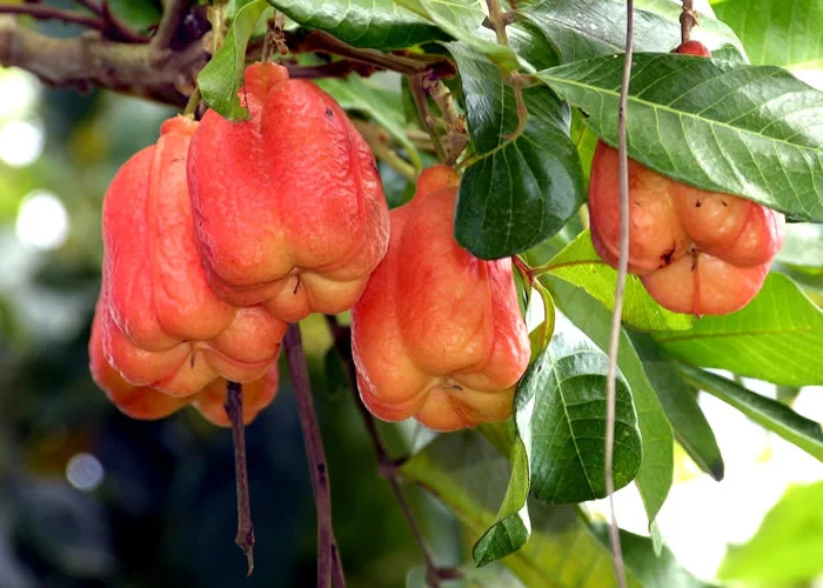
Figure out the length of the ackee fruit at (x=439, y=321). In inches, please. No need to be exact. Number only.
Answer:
3
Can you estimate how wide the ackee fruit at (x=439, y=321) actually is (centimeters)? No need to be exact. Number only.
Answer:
5
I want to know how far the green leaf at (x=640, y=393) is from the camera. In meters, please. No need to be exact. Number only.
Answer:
0.64
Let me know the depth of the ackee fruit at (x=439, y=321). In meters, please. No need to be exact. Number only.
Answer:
0.55
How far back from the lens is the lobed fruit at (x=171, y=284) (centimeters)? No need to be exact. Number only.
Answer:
56
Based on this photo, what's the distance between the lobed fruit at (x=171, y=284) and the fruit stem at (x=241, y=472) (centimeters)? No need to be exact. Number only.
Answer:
8
